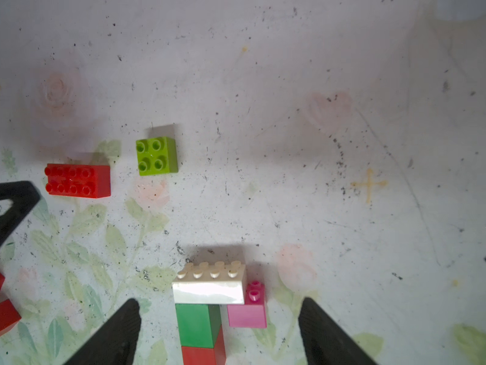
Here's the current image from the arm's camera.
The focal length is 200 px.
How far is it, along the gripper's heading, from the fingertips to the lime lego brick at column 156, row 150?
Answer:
Roughly 11.5 cm.
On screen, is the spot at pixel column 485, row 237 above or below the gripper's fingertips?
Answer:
The spot at pixel column 485, row 237 appears above the gripper's fingertips in the picture.
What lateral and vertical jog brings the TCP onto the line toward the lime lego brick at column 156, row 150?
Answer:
Go 5.8 cm to the left and 3.6 cm up.
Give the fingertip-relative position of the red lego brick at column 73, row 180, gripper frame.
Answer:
Head 15.1 cm to the left, 0.3 cm up and 12.8 cm forward.
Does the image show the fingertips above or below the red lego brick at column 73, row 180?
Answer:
The fingertips appear below the red lego brick at column 73, row 180 in the image.
